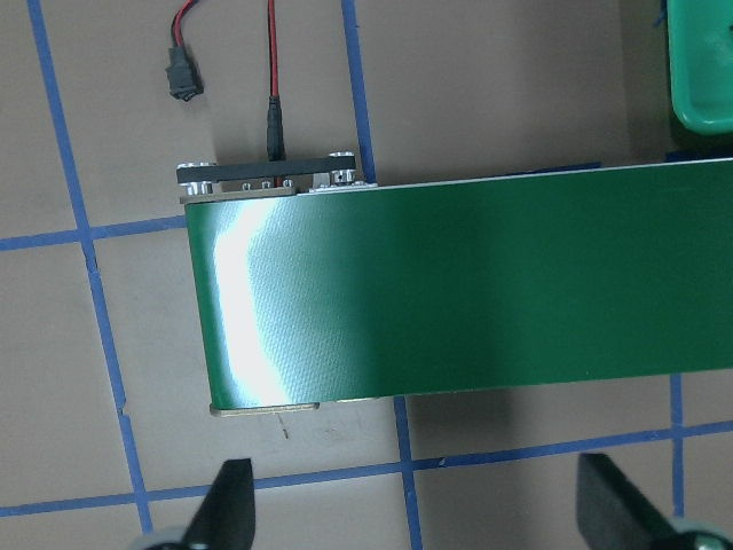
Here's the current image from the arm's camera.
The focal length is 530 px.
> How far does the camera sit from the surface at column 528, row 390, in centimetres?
46.0 centimetres.
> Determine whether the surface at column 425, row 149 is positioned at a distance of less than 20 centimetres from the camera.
No.
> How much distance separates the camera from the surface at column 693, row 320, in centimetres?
37.3 centimetres.
